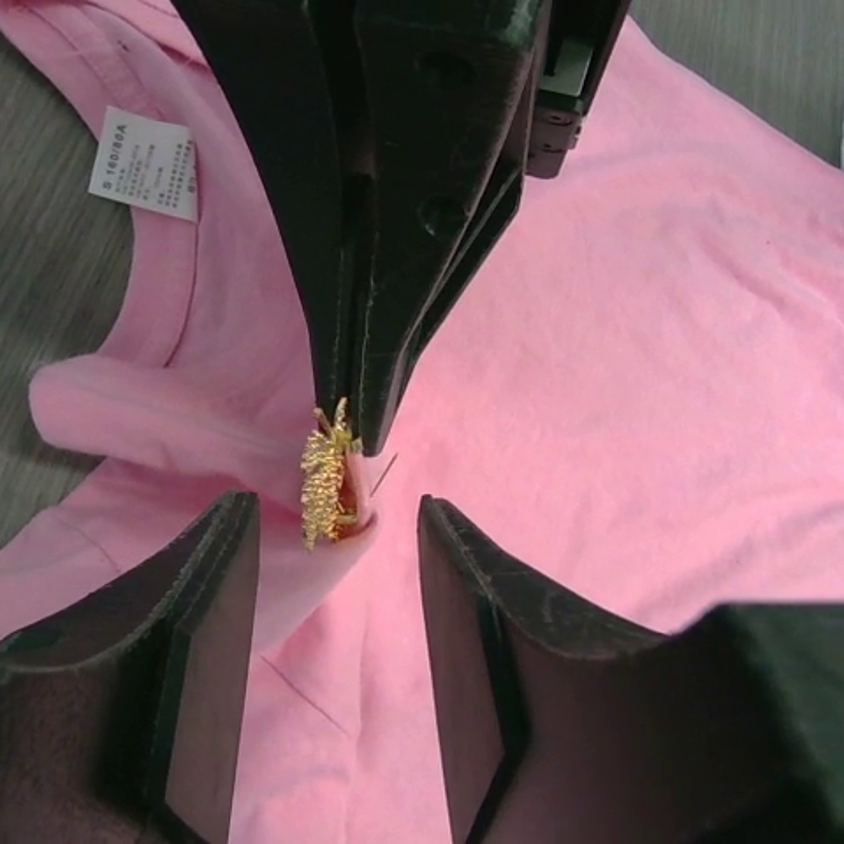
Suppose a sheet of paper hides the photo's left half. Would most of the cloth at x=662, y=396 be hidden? No
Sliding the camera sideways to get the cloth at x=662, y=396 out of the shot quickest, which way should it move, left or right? Left
